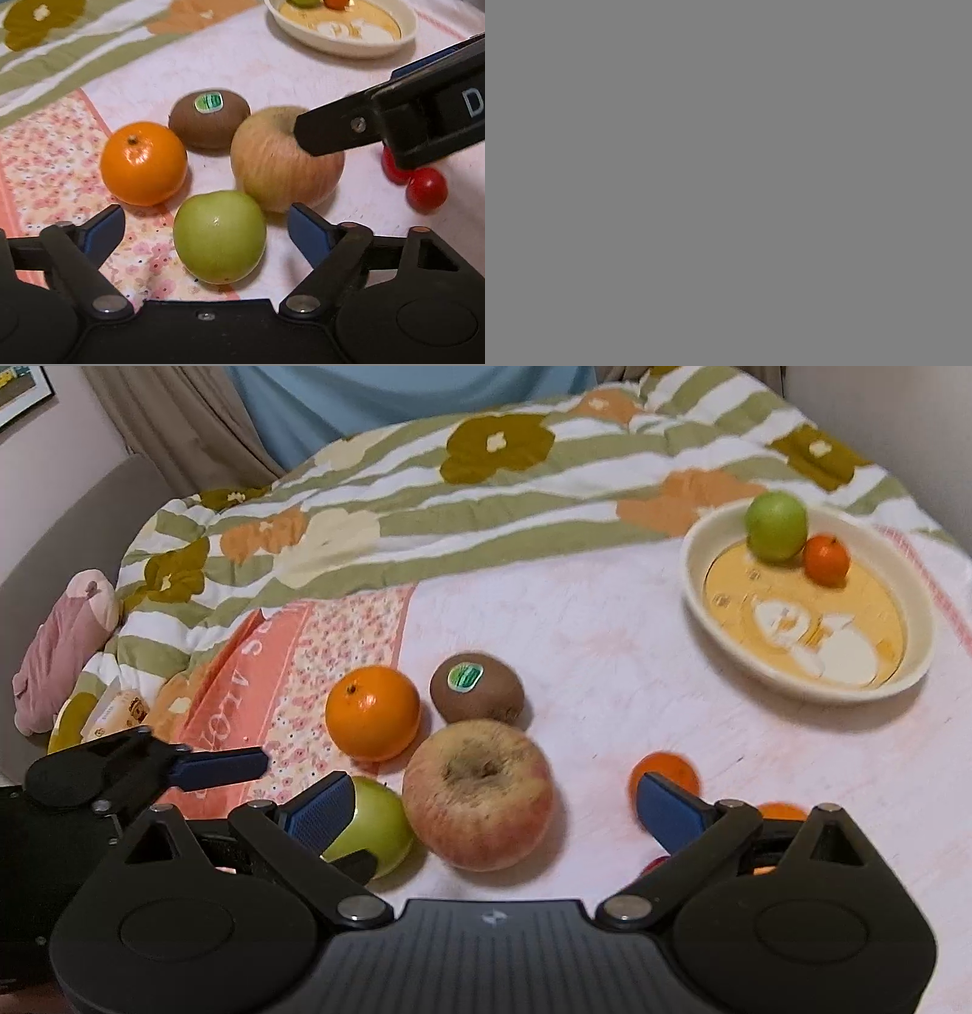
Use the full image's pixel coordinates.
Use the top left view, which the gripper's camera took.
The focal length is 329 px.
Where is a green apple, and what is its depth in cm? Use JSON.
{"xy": [220, 236], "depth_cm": 16.6}
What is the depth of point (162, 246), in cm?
21.1
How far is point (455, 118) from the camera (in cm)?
6.6
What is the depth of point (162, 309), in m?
0.062
